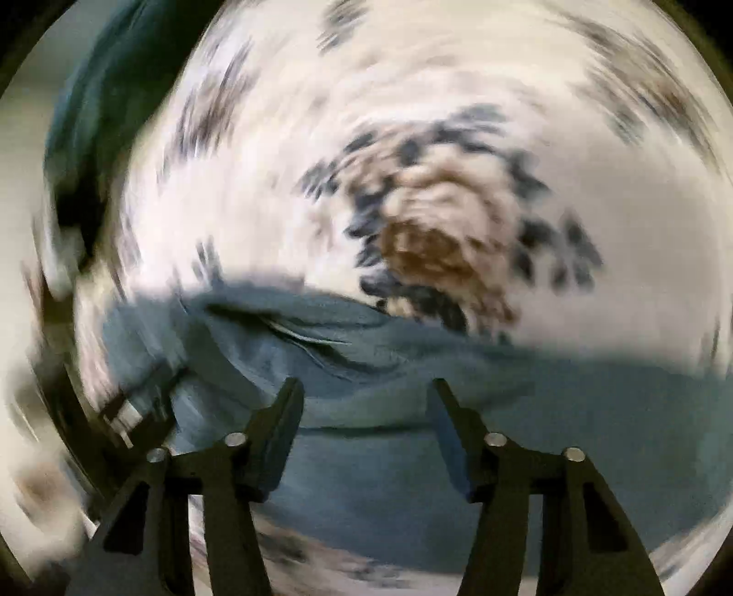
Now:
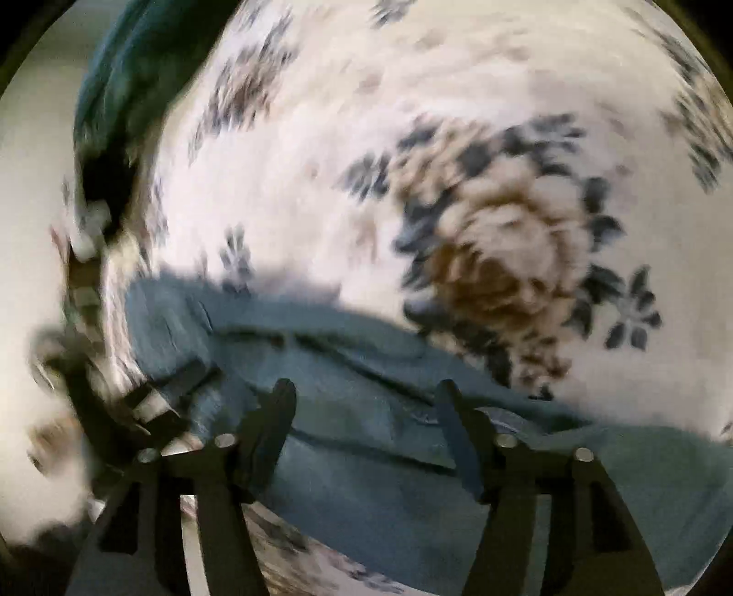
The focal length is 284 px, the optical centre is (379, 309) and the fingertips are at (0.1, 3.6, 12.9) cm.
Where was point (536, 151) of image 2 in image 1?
[463, 137]
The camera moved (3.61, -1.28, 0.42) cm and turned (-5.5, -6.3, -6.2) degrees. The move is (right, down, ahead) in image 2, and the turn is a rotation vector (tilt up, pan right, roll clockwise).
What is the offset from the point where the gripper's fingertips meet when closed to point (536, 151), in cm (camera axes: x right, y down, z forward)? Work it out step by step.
In image 1: (463, 137)
Lens distortion: too large to triangulate
Estimated depth: about 11.0 cm
Right of the camera: about 7.9 cm
Down from the camera: about -7.9 cm
Offset = (right, down, depth) - fingertips = (7.9, -7.9, 11.0) - (0.1, 3.6, 12.9) = (7.8, -11.5, -1.9) cm
Would closing now pinch that exact spot? no
